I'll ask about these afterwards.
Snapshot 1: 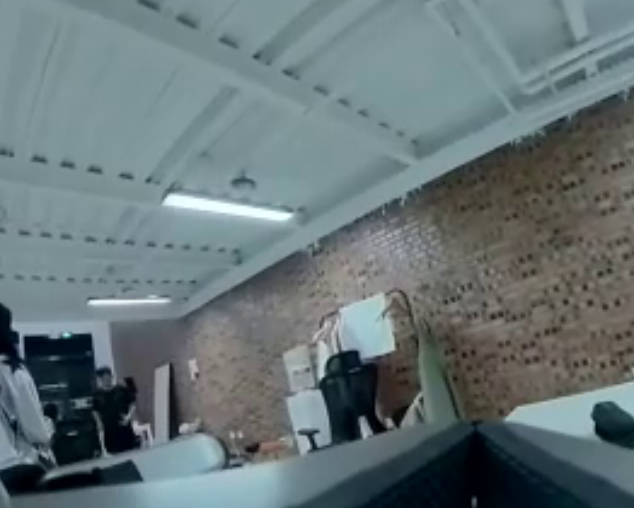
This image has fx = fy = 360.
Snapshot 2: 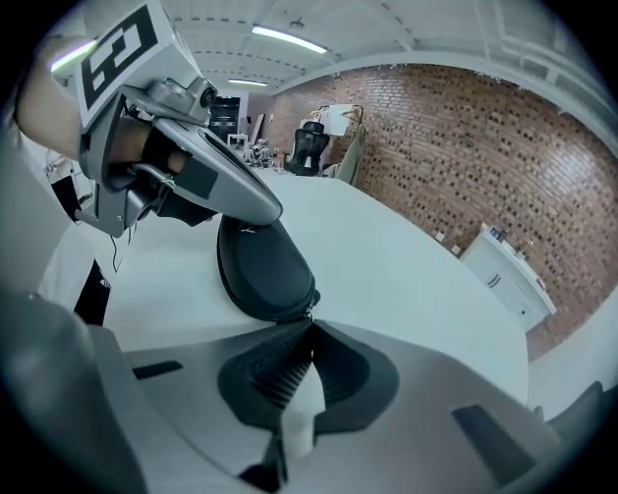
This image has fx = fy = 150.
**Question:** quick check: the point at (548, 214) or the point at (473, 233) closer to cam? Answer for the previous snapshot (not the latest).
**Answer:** point at (548, 214)

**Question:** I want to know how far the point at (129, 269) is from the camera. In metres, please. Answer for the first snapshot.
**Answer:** 5.32

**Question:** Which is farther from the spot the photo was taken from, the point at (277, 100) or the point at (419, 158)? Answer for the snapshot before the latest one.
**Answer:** point at (419, 158)

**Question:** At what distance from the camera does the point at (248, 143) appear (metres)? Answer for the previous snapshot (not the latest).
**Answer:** 3.05

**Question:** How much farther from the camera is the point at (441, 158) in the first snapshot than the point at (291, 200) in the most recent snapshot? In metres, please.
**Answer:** 2.68

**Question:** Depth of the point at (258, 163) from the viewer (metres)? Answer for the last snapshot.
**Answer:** 3.66

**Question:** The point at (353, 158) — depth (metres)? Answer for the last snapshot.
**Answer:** 1.77

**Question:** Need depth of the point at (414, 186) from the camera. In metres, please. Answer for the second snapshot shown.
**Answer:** 1.54

